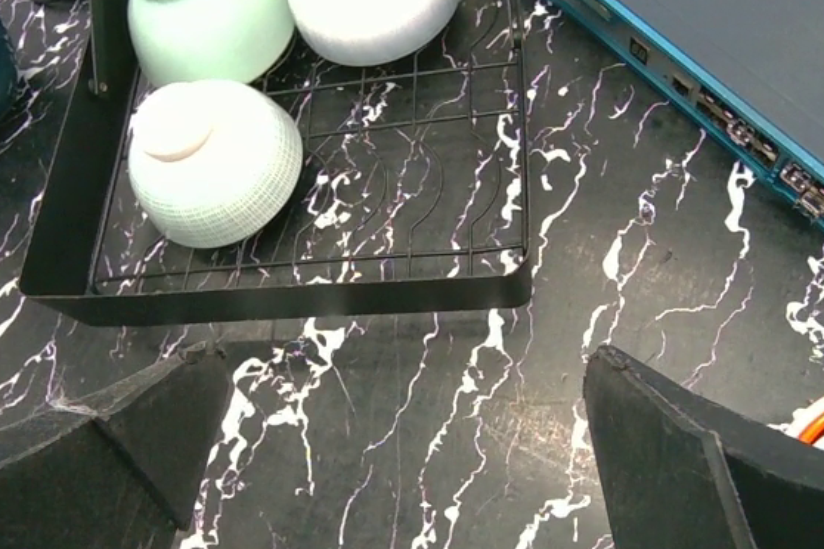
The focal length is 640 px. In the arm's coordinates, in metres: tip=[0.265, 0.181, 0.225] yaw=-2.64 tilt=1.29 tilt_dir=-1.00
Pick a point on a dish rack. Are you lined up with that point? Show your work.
Dish rack: pixel (395, 238)
Where the gripper would land if lowered straight down: (507, 470)
Gap right in the image ≈ -0.062 m
Gap up in the image ≈ 0.142 m
Image right, in the arm's axes = (cos(yaw), sin(yaw)) = (cos(-2.64), sin(-2.64)) = (-0.877, -0.481)
Image up, in the arm's axes = (-sin(yaw), cos(yaw)) = (0.481, -0.877)
Move = gap right × image right + gap up × image up = -0.062 × (-0.877, -0.481) + 0.142 × (0.481, -0.877) = (0.123, -0.095) m
Goal = tip + move = (0.265, 0.181) + (0.123, -0.095) = (0.388, 0.086) m
Distance to move = √(0.123² + (-0.095)²) = 0.155 m
Lined up (within 0.02 m)? 0.155 ≥ 0.02, so no
